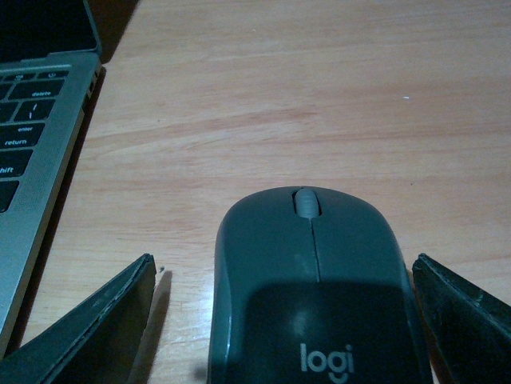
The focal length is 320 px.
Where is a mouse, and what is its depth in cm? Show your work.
Position in the image: (316, 287)
Edges: (214, 285), (410, 285)
Span in pixels = 410 − 214 = 196 px
Real span ≈ 5.6 cm
Distance from the camera = focal length × real span / span in pixels = 320 × 5.6 / 196 = 9.1 cm
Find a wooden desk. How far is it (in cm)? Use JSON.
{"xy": [263, 96], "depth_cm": 18.4}
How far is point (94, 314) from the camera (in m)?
0.072
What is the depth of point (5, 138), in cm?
14.8
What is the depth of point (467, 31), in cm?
22.2
